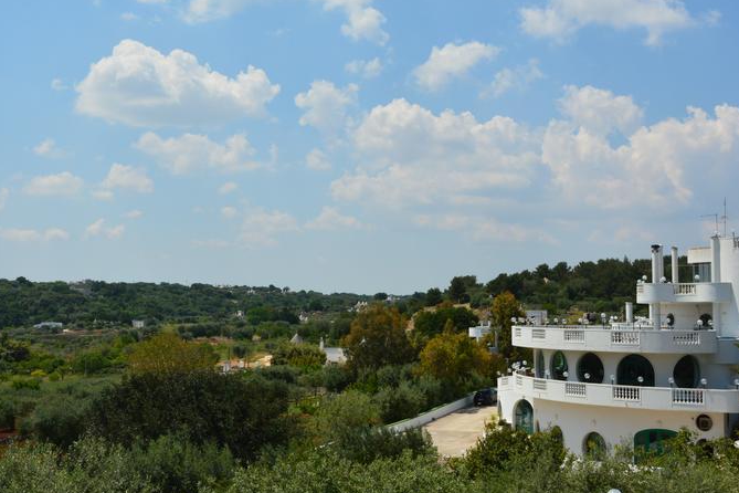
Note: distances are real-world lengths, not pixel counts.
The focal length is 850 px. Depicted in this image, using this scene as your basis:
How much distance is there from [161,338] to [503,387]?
24.2 metres

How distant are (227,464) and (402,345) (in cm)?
3340

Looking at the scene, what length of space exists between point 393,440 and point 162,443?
20.7 ft

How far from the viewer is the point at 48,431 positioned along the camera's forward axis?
38.3 m

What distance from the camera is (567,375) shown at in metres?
30.6

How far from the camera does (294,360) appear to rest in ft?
223

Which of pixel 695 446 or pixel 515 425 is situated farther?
pixel 515 425

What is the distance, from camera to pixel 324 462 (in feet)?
56.8

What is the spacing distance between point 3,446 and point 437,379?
71.6ft

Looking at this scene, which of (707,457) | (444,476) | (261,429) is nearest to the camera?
(444,476)

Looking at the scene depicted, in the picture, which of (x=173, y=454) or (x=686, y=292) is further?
(x=686, y=292)

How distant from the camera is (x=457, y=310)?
76638 millimetres

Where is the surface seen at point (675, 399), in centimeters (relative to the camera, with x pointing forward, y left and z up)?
(2694, -954, -477)

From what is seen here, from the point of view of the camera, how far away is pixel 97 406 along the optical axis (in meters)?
30.7

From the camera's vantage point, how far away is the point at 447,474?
16960mm

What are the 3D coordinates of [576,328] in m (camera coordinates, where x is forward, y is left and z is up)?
(29.78, -7.16, -2.85)

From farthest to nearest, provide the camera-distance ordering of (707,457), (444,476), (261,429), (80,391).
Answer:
1. (80,391)
2. (261,429)
3. (707,457)
4. (444,476)

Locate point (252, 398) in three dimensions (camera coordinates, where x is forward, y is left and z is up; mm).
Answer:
(29934, 4120, -5328)

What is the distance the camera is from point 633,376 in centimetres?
2928

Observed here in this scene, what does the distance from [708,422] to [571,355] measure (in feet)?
16.5

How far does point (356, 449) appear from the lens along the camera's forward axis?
2222 cm

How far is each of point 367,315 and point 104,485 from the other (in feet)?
136

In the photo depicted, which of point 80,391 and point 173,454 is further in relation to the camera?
point 80,391
